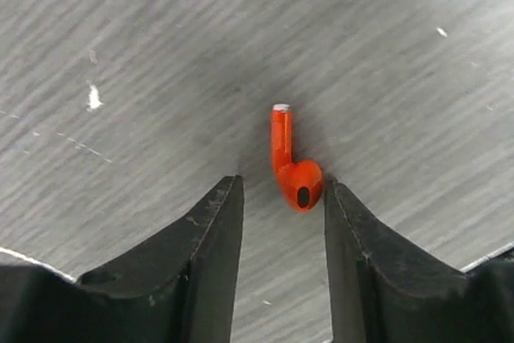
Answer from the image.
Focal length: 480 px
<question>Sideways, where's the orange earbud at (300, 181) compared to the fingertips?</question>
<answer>6 mm right</answer>
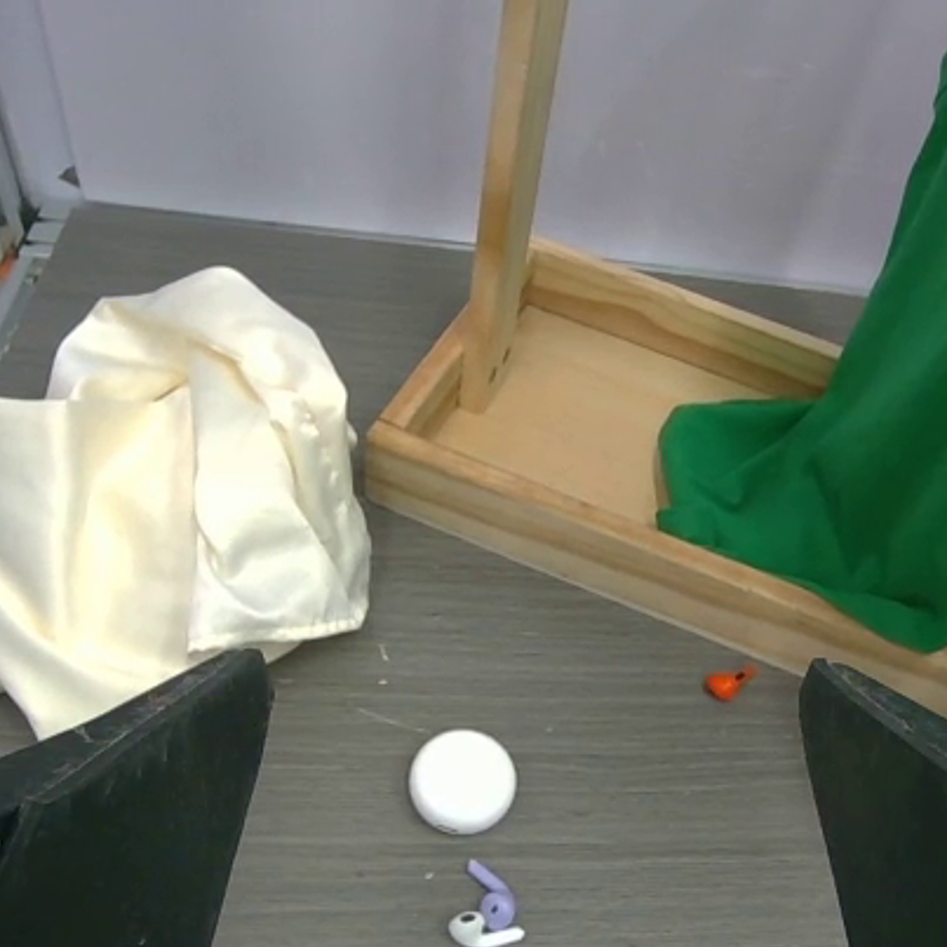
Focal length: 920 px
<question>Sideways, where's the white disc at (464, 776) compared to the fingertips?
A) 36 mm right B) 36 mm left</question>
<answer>B</answer>
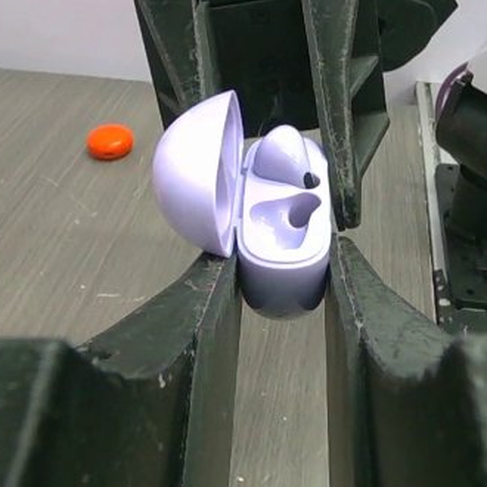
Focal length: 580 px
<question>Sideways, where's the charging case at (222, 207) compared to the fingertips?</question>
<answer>11 mm left</answer>
